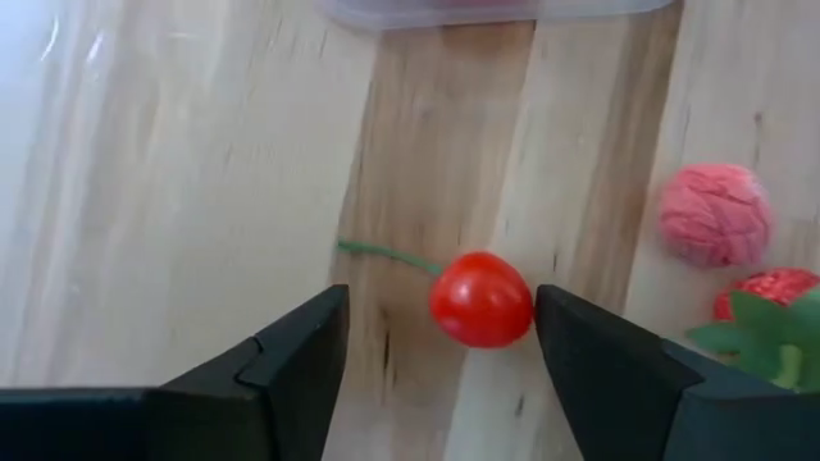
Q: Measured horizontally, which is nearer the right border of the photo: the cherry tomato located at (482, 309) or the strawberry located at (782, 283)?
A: the strawberry
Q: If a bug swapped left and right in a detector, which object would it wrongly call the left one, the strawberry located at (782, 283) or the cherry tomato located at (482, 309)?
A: the strawberry
